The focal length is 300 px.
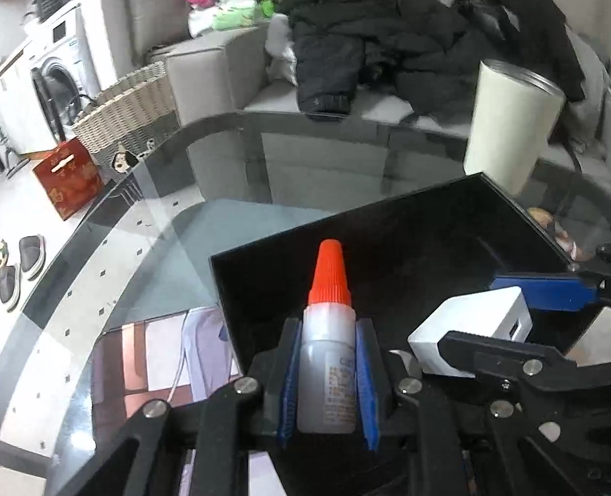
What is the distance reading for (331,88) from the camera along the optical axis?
560 mm

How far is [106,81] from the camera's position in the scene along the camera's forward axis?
919mm

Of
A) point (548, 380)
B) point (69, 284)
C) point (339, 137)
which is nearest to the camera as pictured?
point (548, 380)

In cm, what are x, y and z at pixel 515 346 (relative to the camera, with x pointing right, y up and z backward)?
(7.5, -3.6, -8.6)

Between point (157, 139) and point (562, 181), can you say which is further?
point (157, 139)

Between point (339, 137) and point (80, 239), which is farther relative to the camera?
point (339, 137)

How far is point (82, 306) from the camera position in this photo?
8.70 inches

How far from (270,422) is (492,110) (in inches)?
10.66

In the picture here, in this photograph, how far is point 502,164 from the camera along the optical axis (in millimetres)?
229

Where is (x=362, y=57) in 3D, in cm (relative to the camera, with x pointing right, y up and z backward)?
(12.2, 44.2, -59.2)

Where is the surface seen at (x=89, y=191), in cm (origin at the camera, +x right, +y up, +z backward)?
(-95.1, 24.7, -106.3)

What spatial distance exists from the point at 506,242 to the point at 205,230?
0.25 meters

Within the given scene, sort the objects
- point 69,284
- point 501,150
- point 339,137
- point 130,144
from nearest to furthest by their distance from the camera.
point 501,150 < point 69,284 < point 339,137 < point 130,144

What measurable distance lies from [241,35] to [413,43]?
1.359 feet

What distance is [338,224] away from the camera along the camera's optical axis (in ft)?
0.51

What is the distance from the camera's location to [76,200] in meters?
1.03

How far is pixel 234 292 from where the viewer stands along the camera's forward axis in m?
0.15

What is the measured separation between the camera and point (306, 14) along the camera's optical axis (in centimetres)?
67.8

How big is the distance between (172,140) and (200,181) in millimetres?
118

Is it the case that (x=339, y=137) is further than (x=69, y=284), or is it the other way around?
(x=339, y=137)

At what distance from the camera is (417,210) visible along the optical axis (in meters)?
0.17

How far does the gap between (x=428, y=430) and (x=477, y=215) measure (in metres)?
0.17
